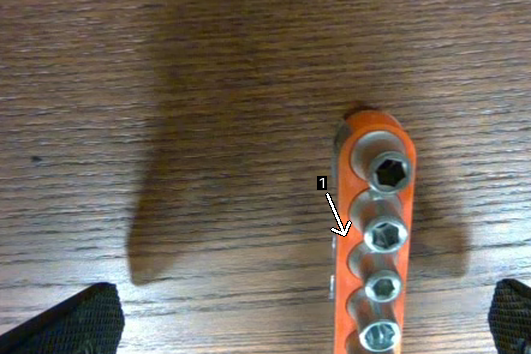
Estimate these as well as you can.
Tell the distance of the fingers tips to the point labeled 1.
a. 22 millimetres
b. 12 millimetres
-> a
